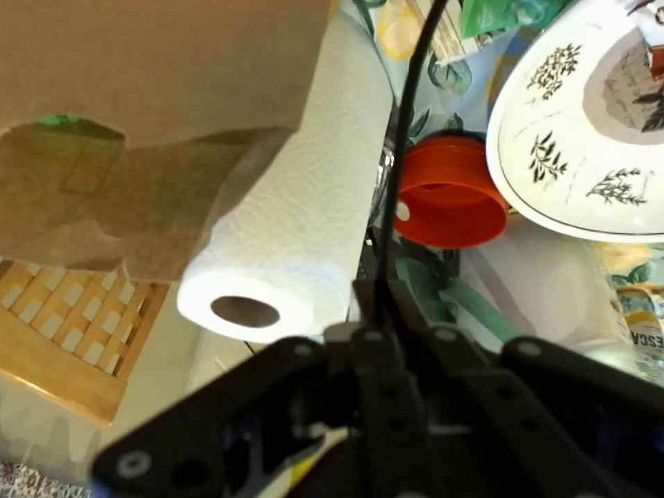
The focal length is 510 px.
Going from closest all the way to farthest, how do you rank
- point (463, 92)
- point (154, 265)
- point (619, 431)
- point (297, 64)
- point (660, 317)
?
point (619, 431)
point (297, 64)
point (154, 265)
point (463, 92)
point (660, 317)

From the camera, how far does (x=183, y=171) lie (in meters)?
0.30

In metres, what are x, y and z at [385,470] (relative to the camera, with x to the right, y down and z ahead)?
(0.008, 0.032, 0.075)

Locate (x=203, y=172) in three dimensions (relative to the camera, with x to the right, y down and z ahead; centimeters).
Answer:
(-7.8, -4.6, 30.1)

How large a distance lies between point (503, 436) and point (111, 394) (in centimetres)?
130.0

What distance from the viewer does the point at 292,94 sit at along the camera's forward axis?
6.67 inches

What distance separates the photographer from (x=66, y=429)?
6.822 feet

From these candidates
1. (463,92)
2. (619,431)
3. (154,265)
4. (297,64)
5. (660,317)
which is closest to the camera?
(619,431)

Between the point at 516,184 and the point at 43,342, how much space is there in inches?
37.57

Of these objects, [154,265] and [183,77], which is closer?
[183,77]

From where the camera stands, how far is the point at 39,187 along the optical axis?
30.3 centimetres

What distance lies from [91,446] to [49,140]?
7.671ft

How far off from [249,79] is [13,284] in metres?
0.96

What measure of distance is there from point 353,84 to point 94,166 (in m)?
0.20

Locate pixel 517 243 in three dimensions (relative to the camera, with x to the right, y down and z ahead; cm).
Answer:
(21.3, -0.7, 61.0)

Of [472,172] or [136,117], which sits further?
[472,172]

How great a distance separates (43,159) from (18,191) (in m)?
0.03

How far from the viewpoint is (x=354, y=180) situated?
0.34 meters

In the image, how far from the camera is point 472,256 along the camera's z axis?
0.65 metres

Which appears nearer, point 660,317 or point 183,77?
point 183,77

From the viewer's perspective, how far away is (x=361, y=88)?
0.41 metres

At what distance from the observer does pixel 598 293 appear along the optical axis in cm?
56.7

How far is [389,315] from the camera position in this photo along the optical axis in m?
0.14
